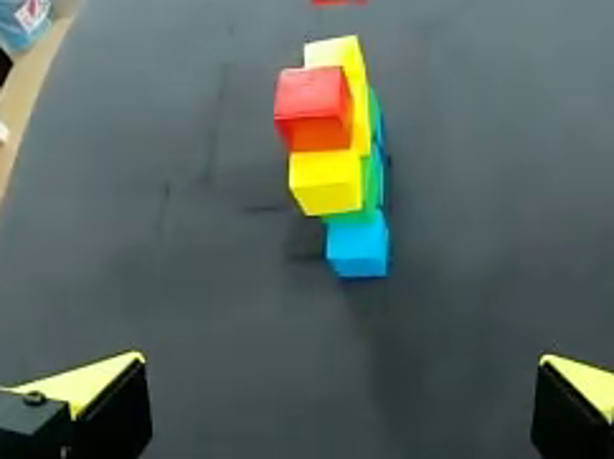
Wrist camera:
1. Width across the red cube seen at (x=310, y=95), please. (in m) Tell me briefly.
About 0.034 metres, judging by the image.
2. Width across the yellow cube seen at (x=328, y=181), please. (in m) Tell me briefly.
About 0.035 metres, judging by the image.
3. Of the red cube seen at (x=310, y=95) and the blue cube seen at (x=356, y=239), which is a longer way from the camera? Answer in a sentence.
It would be the blue cube.
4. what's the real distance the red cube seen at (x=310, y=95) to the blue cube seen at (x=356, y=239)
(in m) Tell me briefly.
roughly 0.092 metres
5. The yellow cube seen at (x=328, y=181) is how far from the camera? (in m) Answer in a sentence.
It's 0.250 metres away.
